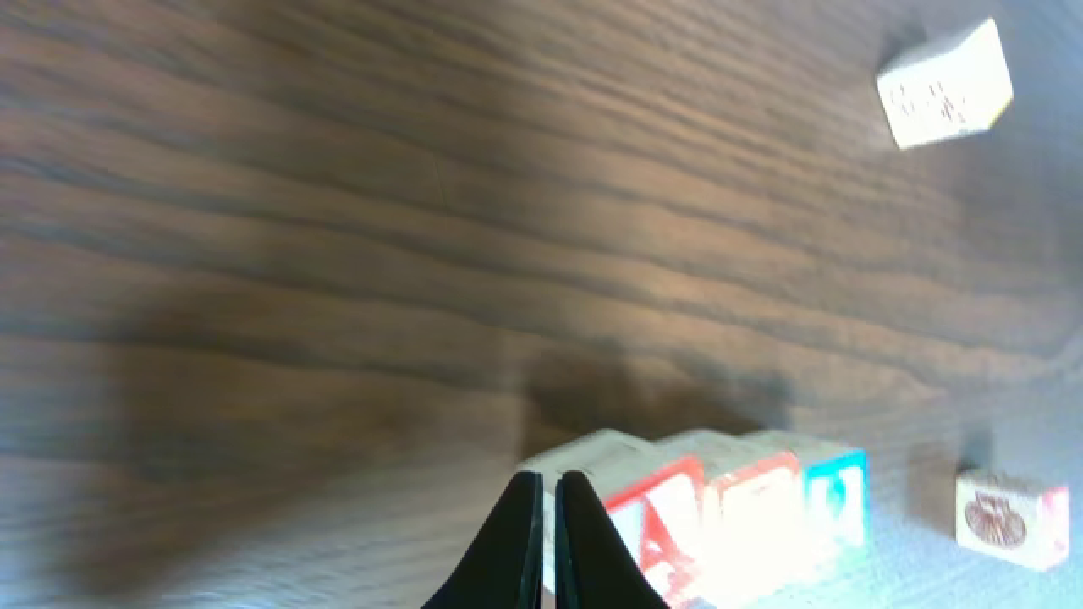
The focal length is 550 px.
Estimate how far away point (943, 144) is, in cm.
24.2
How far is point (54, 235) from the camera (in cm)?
8.7
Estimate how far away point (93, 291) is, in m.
0.089
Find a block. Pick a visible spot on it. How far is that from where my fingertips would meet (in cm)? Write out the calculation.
Where the fingertips would meet: pixel (541, 500), depth ≈ 9.5 cm
Block: pixel (1012, 521), depth ≈ 22.7 cm
Ahead = object depth - fingertip depth = 22.7 - 9.5 = 13.2 cm
Right of the fingertips ≈ 19.5 cm
Down from the fingertips ≈ 5.7 cm
Straight-line distance = √(ahead² + right² + down²) = √(13.2² + 19.5² + 5.7²) = 24.2 cm
